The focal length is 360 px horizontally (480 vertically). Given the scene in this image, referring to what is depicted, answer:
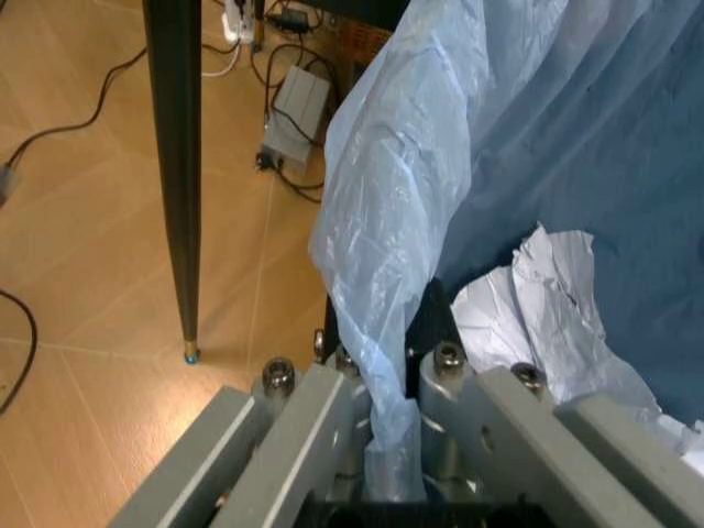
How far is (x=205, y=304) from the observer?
0.861 meters

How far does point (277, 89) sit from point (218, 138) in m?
0.227

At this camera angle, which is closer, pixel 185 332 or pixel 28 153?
pixel 185 332

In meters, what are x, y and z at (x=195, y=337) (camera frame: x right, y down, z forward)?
(-0.314, 0.103, 0.722)

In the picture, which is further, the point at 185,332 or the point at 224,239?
the point at 224,239

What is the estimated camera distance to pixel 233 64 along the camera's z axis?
1119 millimetres

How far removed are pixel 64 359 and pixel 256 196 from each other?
1.677ft

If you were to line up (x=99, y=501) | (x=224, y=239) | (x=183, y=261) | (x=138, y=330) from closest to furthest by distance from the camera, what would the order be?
1. (x=183, y=261)
2. (x=99, y=501)
3. (x=138, y=330)
4. (x=224, y=239)

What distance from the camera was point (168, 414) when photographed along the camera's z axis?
76.7cm

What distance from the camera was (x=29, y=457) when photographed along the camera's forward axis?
2.267 ft

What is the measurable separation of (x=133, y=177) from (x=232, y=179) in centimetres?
24.6

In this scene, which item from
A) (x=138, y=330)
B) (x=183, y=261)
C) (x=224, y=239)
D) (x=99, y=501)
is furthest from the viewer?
(x=224, y=239)

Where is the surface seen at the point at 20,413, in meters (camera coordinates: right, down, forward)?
(-0.658, 0.214, 0.710)

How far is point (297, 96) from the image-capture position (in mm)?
1076

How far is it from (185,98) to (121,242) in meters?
0.659

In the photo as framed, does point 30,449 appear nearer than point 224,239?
Yes

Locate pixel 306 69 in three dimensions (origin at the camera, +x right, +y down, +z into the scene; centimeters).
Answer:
(-14.7, -48.9, 117.4)

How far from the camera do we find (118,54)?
103.3 centimetres

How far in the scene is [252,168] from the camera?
1.011 metres

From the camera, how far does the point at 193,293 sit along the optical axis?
0.594m

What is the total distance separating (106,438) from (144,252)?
322 millimetres

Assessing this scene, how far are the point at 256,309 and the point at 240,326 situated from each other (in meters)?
0.049

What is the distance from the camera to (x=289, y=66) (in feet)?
3.823
